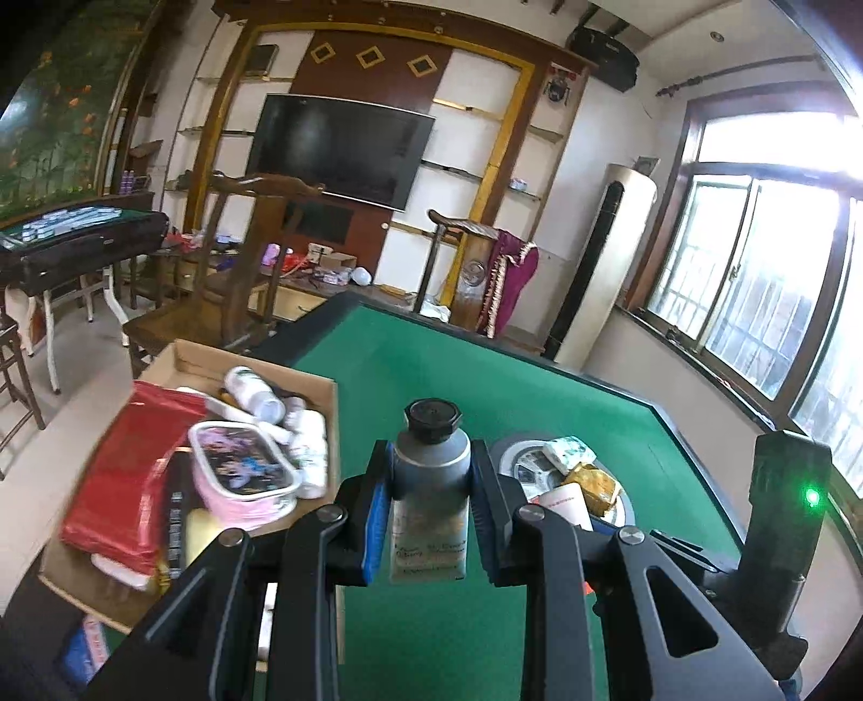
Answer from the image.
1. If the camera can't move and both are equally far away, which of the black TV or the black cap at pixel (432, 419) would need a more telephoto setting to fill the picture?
the black cap
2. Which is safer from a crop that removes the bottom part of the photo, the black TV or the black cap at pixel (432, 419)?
the black TV
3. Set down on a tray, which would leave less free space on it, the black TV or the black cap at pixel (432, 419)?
the black TV
